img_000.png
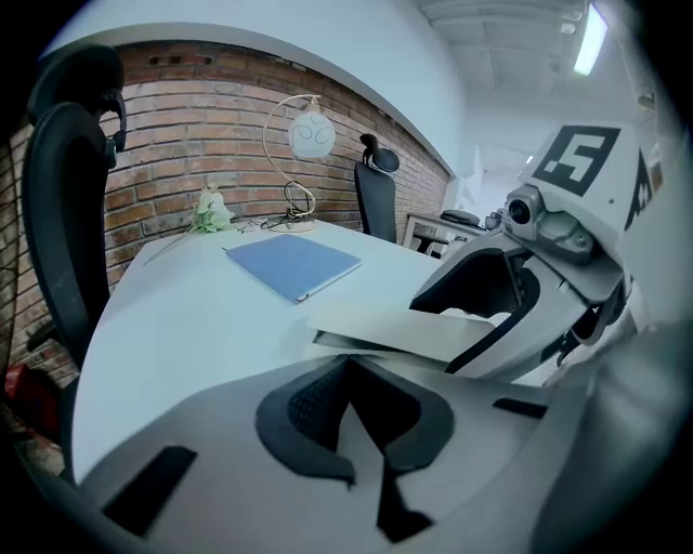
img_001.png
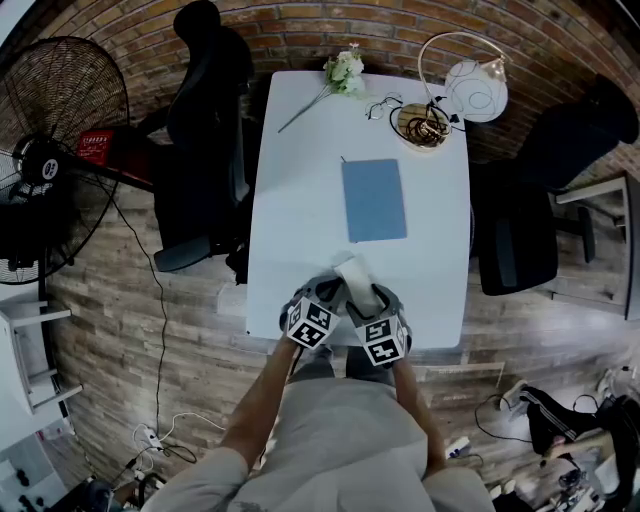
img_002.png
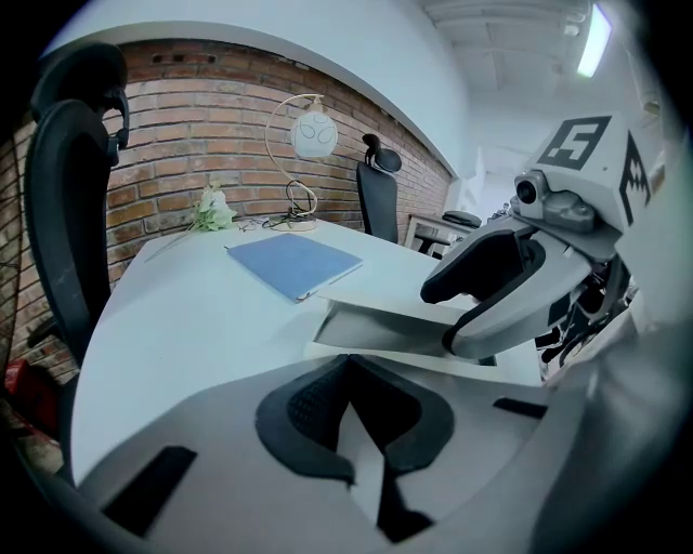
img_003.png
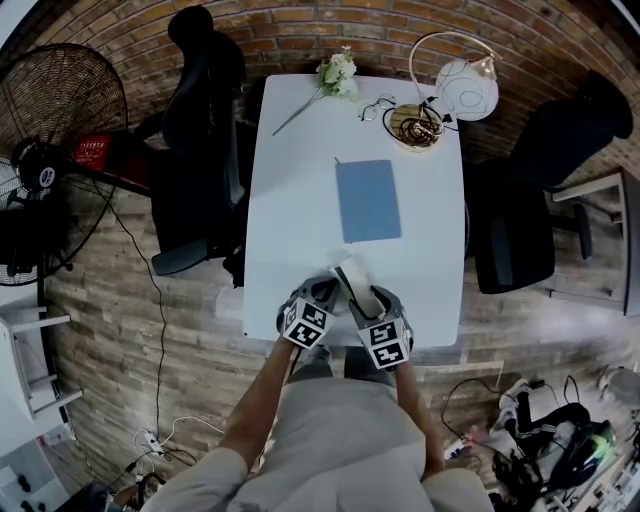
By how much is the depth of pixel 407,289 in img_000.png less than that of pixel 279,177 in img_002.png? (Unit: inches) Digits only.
14.1
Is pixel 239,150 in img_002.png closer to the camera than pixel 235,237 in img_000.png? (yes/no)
no
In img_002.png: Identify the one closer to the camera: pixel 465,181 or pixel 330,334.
pixel 330,334
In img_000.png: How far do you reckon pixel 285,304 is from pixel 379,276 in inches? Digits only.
5.9
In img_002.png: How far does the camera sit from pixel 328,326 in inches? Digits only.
5.8
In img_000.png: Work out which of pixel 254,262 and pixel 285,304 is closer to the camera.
pixel 285,304
